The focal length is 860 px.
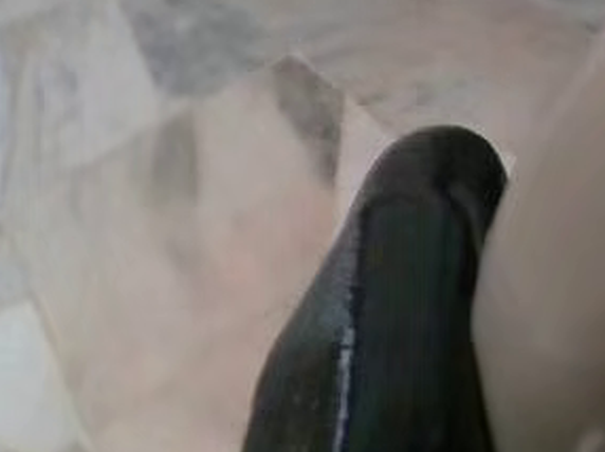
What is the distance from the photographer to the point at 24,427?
88.4 centimetres

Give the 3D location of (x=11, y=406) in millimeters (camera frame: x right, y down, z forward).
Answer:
(-273, 172, 897)

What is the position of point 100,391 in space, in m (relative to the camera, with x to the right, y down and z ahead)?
(-0.191, 0.160, 0.892)

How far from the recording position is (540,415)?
0.211 feet

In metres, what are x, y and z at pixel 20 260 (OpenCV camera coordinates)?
(-0.297, 0.035, 0.990)

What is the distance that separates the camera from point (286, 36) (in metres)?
1.14

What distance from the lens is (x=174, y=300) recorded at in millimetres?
935

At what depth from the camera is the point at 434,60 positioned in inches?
42.65

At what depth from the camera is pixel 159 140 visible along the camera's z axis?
106.1 centimetres

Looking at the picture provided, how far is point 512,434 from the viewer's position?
6.5 centimetres

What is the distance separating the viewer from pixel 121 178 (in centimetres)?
103.8

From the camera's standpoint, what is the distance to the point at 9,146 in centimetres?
108.8
